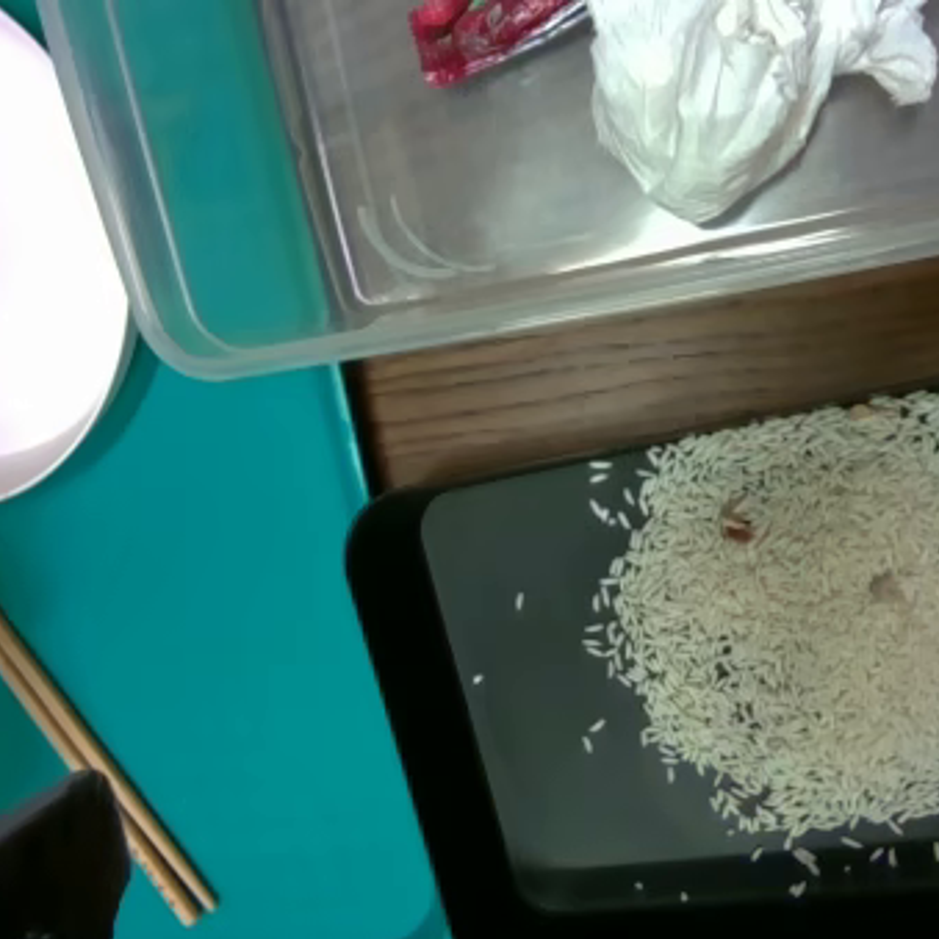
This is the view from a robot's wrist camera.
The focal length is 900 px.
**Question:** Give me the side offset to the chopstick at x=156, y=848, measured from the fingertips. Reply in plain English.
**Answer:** From here, 0.157 meters to the left.

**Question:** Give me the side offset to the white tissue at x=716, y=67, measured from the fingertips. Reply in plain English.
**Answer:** From here, 0.043 meters to the right.

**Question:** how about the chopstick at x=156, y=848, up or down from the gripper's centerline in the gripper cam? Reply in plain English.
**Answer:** Camera frame says down.

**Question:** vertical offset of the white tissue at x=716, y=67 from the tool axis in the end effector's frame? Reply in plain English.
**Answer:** Shift 0.075 meters up.

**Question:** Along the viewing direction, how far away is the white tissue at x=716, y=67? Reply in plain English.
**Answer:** Around 0.215 meters.

